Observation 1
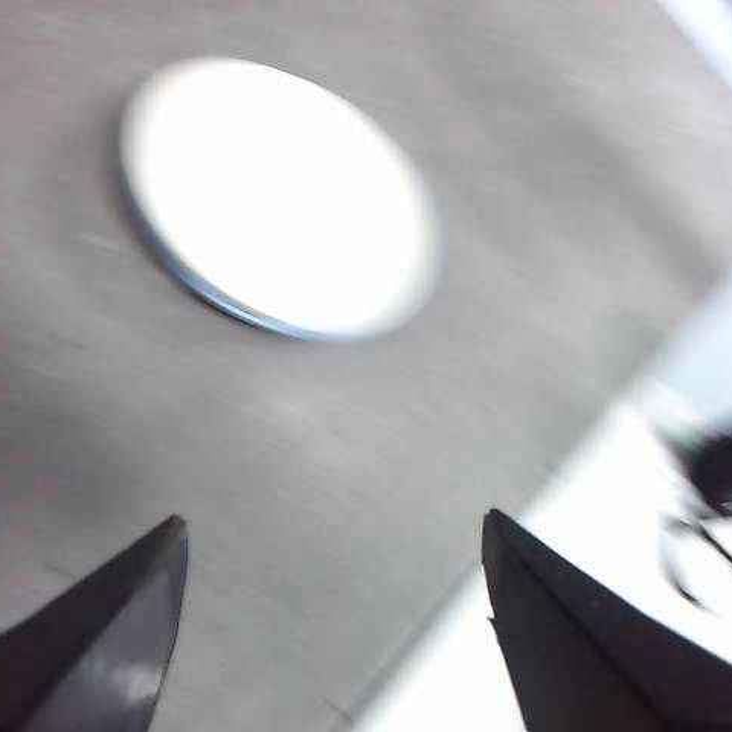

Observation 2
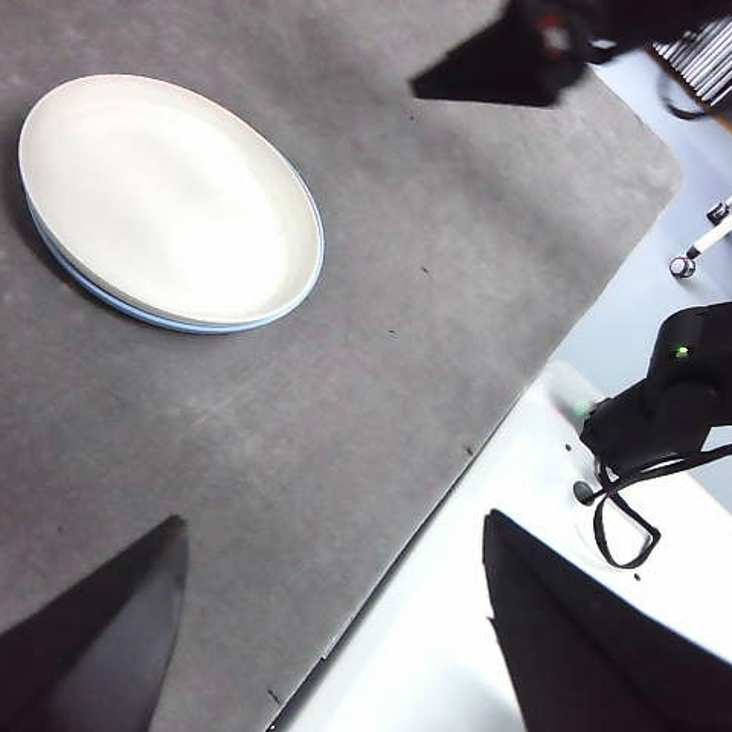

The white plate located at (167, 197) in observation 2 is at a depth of forty-nine centimetres.
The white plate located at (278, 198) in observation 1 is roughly twenty-four centimetres across.
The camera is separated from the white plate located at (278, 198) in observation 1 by forty-eight centimetres.
